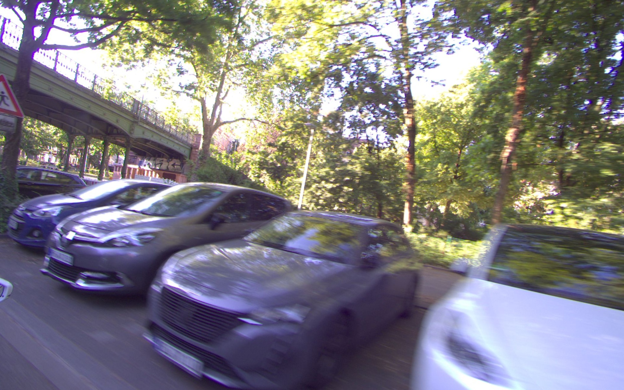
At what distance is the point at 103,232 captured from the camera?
378cm

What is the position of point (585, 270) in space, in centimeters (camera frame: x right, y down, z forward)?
(340, 80, 401)

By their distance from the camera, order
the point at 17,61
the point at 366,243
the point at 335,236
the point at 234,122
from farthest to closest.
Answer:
the point at 234,122 → the point at 17,61 → the point at 335,236 → the point at 366,243

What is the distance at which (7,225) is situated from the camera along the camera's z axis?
561cm

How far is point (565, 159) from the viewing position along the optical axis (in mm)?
11818

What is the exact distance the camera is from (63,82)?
1831cm

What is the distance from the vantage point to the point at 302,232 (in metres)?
4.88

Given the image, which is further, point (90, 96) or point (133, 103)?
point (133, 103)

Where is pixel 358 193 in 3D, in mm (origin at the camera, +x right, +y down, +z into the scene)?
(1903, -434, 13555)

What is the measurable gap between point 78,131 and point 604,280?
3663 centimetres

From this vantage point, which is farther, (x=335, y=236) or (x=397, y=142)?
(x=397, y=142)

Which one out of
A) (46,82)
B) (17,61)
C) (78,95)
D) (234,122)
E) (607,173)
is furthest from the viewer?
(234,122)

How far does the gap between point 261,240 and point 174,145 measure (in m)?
34.4

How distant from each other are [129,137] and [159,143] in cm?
549

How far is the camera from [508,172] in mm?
11071

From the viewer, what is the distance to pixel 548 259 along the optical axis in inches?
193

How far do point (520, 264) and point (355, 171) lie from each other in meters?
10.2

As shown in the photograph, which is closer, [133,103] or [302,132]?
[302,132]

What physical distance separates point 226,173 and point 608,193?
1899 centimetres

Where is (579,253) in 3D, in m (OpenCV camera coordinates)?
(2.35, 0.42, 2.83)

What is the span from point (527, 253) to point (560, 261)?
1.80 meters

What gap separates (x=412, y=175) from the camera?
1202cm

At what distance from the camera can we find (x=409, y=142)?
11778 millimetres
